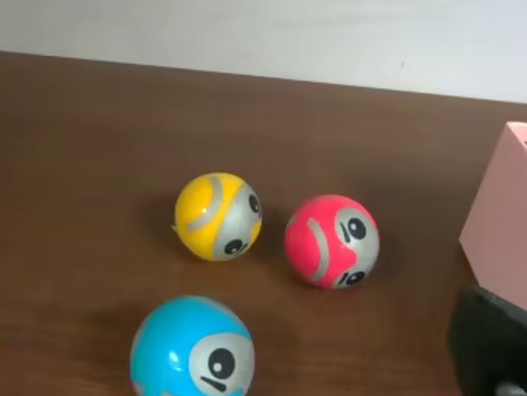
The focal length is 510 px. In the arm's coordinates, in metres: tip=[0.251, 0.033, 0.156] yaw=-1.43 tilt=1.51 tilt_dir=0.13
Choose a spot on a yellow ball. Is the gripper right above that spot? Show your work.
Yellow ball: pixel (219, 207)
Spot straight below the gripper: below the picture
Gap right in the picture ≈ 0.011 m
Gap up in the picture ≈ 0.191 m
Picture right, in the arm's axes = (cos(yaw), sin(yaw)) = (cos(-1.43), sin(-1.43)) = (0.140, -0.990)
Picture up, in the arm's axes = (-sin(yaw), cos(yaw)) = (0.990, 0.140)
Move = gap right · picture right + gap up · picture up = 0.011 · (0.140, -0.990) + 0.191 · (0.990, 0.140) = (0.191, 0.016) m
Goal = tip + move = (0.251, 0.033) + (0.191, 0.016) = (0.442, 0.049) m
Length of the move = √(0.191² + 0.016²) = 0.192 m
Lined up (within 0.02 m)? 0.192 ≥ 0.02, so no
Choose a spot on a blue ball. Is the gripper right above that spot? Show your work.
Blue ball: pixel (191, 347)
Spot straight below the gripper: below the picture
Gap right in the picture ≈ -0.003 m
Gap up in the picture ≈ 0.080 m
Picture right, in the arm's axes = (cos(yaw), sin(yaw)) = (cos(-1.43), sin(-1.43)) = (0.140, -0.990)
Picture up, in the arm's axes = (-sin(yaw), cos(yaw)) = (0.990, 0.140)
Move = gap right · picture right + gap up · picture up = -0.003 · (0.140, -0.990) + 0.080 · (0.990, 0.140) = (0.079, 0.014) m
Goal = tip + move = (0.251, 0.033) + (0.079, 0.014) = (0.330, 0.047) m
Length of the move = √(0.079² + 0.014²) = 0.080 m
Lined up (within 0.02 m)? 0.080 ≥ 0.02, so no
